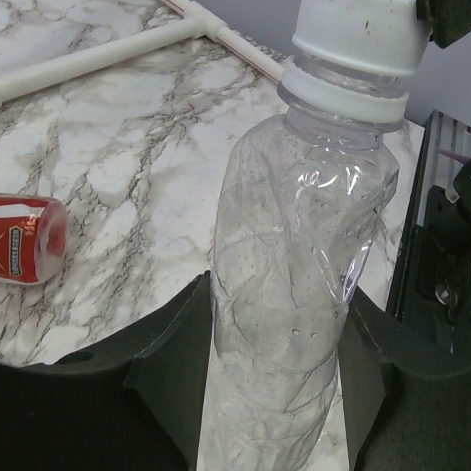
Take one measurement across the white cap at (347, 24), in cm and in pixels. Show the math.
Physical size ≈ 2.8 cm
Edge pixels: (299, 14), (428, 41)
Size in the image = sqrt((428 - 299)^2 + (41 - 14)^2) = 132 px
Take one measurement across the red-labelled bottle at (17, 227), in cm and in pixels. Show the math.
Physical size ≈ 6.5 cm
Edge pixels: (14, 282), (20, 196)
Size in the image = sqrt((20 - 14)^2 + (282 - 196)^2) = 86 px
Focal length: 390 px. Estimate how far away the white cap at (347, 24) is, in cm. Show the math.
Depth = focal length * physical size / size in the image = 390 * 2.8 / 132 = 8.3 cm
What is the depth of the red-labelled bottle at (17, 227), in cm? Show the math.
Depth = focal length * physical size / size in the image = 390 * 6.5 / 86 = 29.5 cm
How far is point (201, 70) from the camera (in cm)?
57.7
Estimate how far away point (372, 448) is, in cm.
8.0
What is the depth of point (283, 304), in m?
0.112
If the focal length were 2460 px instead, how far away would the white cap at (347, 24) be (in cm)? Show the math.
Depth = focal length * physical size / size in the image = 2460 * 2.8 / 132 = 52.2 cm
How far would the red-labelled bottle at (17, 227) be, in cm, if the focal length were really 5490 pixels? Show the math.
Depth = focal length * physical size / size in the image = 5490 * 6.5 / 86 = 414.9 cm
